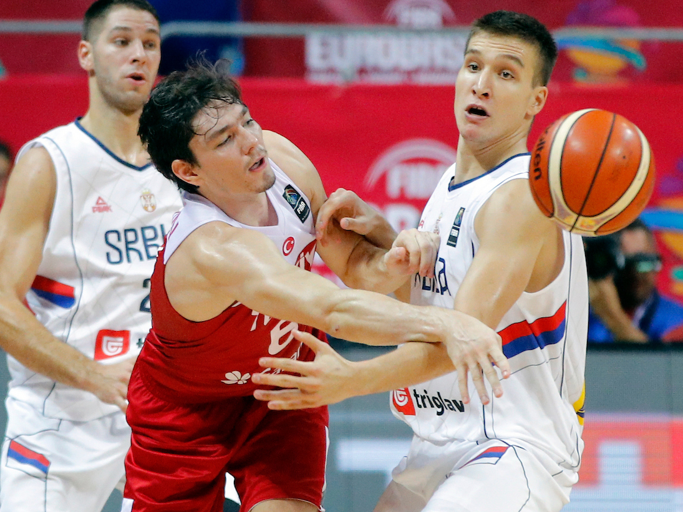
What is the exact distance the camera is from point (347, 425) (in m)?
12.3

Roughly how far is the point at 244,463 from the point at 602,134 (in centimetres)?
207

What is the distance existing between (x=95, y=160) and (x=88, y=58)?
2.27ft

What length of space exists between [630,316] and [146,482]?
5.97m

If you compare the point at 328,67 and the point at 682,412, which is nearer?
the point at 682,412

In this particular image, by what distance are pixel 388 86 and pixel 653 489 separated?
355cm

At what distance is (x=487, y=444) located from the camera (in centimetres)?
719

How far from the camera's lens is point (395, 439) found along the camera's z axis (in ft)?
40.3

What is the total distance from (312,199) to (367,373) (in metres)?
1.94

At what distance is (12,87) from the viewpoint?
13.5 metres

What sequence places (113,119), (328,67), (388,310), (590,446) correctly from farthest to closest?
(328,67) → (590,446) → (113,119) → (388,310)

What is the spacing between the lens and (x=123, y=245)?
381 inches

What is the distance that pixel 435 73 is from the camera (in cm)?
1640

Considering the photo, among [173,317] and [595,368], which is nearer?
[173,317]

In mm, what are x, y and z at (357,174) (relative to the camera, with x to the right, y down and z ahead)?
(117, -587, 13601)

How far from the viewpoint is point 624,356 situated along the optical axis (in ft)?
40.0

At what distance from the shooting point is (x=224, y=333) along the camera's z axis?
7112 mm

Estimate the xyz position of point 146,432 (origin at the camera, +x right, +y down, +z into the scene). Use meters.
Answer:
(-0.79, 0.71, 7.65)

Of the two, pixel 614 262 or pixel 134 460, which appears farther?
pixel 614 262

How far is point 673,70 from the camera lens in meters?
16.9

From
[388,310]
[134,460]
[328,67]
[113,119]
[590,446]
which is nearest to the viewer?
[388,310]

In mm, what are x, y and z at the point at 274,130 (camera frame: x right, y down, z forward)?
(-477, -896, 13534)

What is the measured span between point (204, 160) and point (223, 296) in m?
0.62
